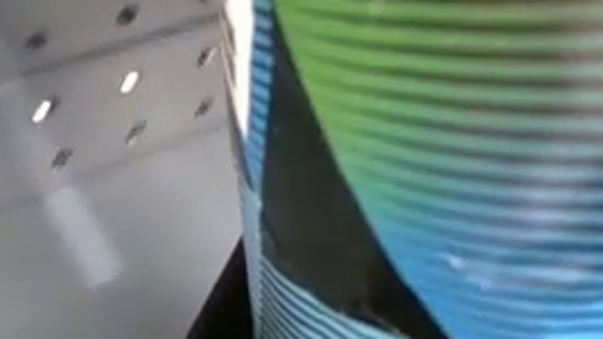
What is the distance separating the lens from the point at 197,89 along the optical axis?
9.98 inches

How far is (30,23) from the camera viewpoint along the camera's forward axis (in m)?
0.202

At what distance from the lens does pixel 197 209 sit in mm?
248

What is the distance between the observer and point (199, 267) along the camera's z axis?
0.780ft

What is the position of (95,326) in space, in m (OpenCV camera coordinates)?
(-0.058, 0.045, 0.216)

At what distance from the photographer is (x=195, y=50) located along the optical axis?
0.241 meters

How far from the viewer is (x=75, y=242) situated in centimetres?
23.2

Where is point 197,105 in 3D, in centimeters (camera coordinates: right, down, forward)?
(-3.4, -2.1, 25.9)

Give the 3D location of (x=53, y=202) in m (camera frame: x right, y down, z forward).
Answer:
(-0.077, 0.011, 0.242)

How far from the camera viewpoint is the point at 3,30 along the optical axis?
0.200 metres

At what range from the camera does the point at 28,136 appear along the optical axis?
23.0 centimetres

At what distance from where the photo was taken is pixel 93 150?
24.5cm

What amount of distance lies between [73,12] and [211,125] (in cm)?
7.3
